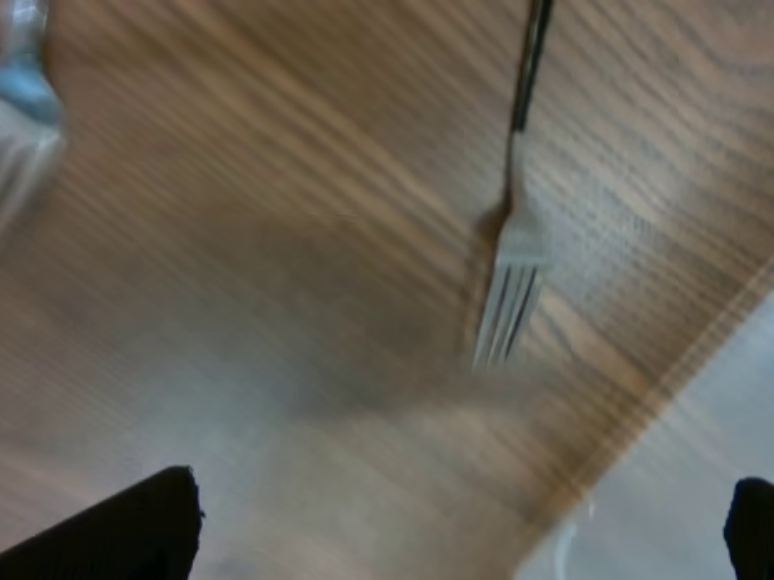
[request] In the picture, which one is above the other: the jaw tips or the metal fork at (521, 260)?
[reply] The metal fork at (521, 260) appears above the jaw tips in the picture.
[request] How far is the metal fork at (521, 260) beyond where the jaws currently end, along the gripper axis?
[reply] The metal fork at (521, 260) is 11.2 centimeters ahead.
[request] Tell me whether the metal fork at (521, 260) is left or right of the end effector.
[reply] The metal fork at (521, 260)? right.
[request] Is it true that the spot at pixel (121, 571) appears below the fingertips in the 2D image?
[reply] Yes.
